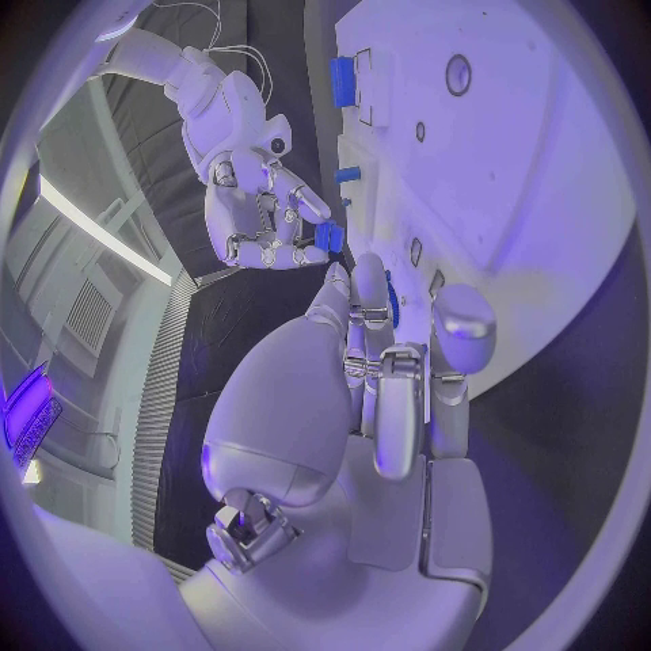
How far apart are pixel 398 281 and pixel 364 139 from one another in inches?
6.29

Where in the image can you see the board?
(541, 163)

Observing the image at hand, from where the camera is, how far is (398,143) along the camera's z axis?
0.435ft

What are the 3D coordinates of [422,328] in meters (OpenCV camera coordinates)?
(0.097, 0.003, 0.177)

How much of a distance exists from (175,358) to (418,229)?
59.30 inches

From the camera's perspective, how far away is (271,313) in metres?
0.996

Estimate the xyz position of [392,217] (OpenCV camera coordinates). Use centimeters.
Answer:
(7.2, -9.8, 18.8)

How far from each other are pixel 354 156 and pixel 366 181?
0.172 feet

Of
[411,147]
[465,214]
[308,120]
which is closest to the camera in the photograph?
[465,214]

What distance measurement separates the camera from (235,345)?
0.966 metres

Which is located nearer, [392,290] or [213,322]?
[392,290]

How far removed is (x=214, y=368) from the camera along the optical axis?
93.3 centimetres

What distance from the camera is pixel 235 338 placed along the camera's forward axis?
98.4cm

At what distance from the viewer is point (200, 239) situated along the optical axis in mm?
1004

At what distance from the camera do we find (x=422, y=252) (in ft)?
0.485

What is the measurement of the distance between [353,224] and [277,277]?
0.860 m

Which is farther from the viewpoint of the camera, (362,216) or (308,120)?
(308,120)

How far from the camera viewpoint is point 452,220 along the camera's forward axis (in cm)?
10.0
